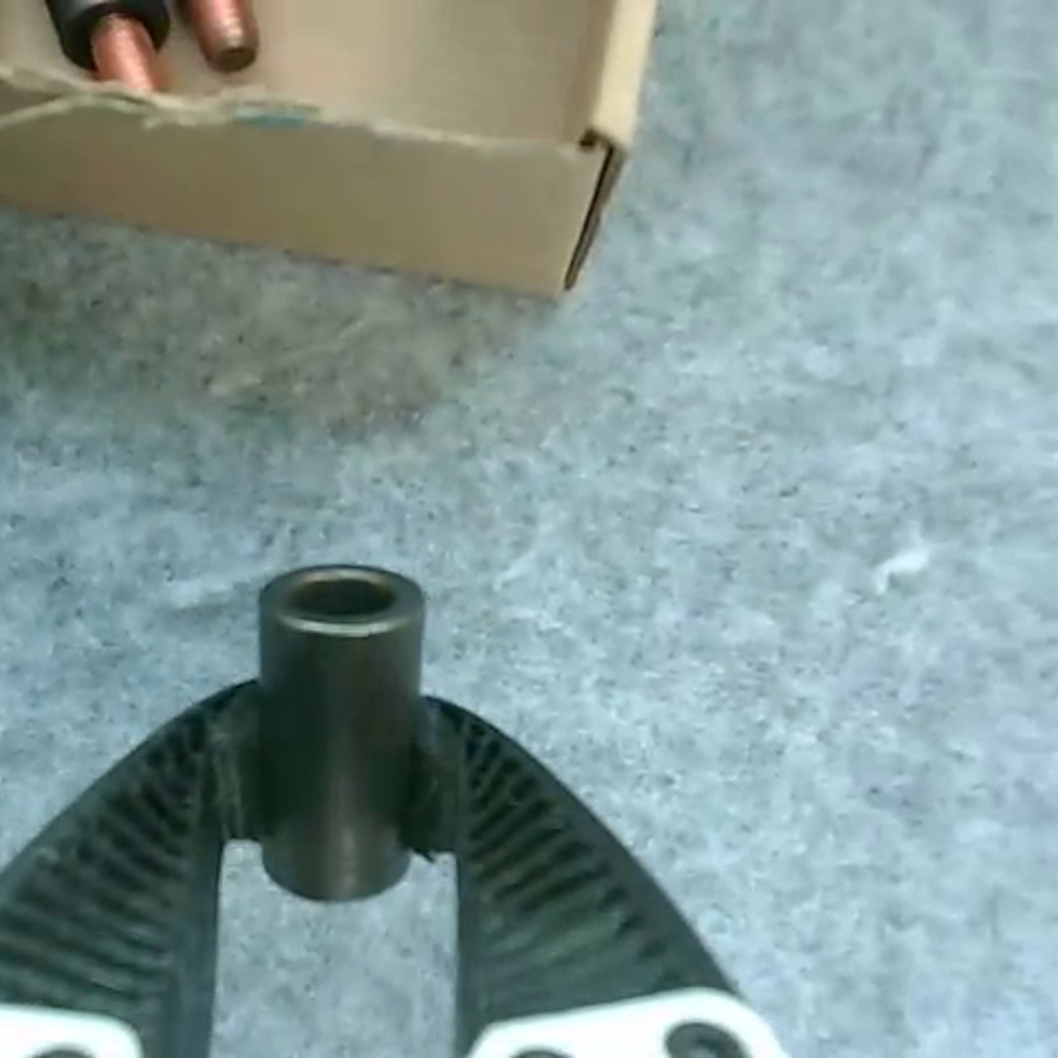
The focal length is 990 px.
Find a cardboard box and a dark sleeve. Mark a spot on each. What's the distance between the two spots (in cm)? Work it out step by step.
Cardboard box: pixel (322, 188), depth ≈ 13.7 cm
Dark sleeve: pixel (336, 717), depth ≈ 10.9 cm
Offset across the image ≈ 6.8 cm
Depth offset = 13.7 − 10.9 = 2.8 cm
Straight-line distance = √(offset across the image² + depth offset²) = √(6.8² + 2.8²) = 7.4 cm
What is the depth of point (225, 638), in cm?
16.3
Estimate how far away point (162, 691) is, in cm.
16.3
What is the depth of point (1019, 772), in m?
0.154
